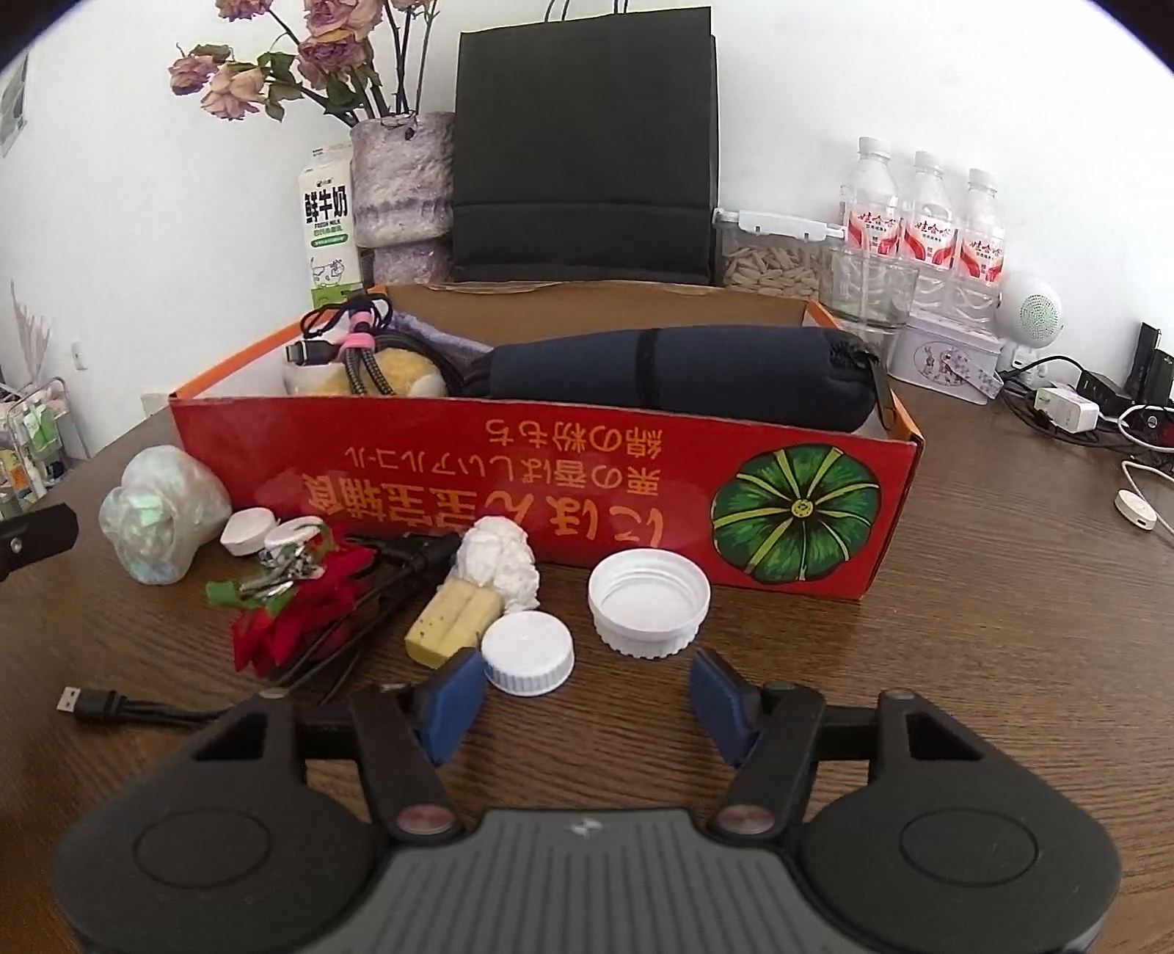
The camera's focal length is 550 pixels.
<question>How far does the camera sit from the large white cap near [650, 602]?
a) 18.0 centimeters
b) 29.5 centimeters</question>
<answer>a</answer>
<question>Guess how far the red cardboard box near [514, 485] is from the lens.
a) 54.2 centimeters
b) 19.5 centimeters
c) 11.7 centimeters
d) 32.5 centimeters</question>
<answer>b</answer>
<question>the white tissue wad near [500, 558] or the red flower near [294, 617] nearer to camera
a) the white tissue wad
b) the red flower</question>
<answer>b</answer>
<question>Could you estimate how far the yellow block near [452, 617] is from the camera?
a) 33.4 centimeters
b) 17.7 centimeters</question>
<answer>b</answer>
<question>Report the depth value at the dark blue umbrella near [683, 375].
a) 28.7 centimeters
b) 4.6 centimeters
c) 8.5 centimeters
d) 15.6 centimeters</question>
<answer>d</answer>
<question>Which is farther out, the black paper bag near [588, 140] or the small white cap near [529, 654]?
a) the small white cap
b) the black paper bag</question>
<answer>b</answer>
